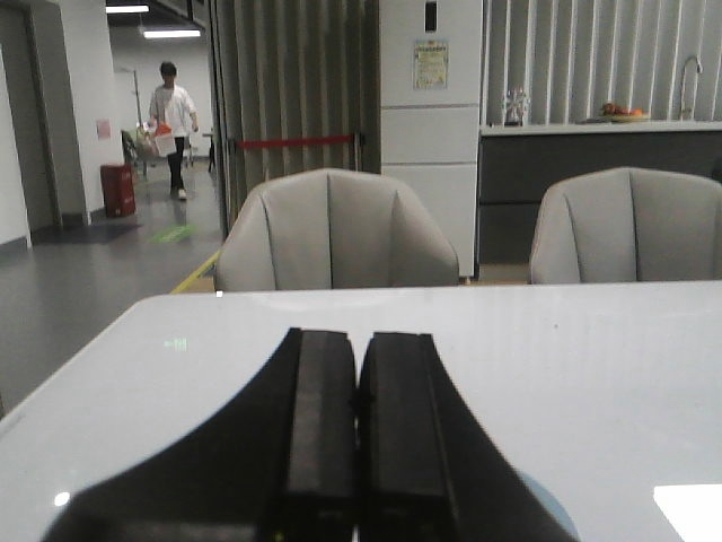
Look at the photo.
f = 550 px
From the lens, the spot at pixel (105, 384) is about 60.9 cm away.
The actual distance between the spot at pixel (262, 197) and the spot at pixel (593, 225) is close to 66.0 cm.
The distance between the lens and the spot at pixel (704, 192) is 105.9 cm.
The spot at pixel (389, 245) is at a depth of 115.4 cm.
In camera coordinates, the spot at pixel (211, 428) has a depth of 8.0 cm.
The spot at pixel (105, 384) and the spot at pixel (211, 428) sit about 60.2 cm from each other.
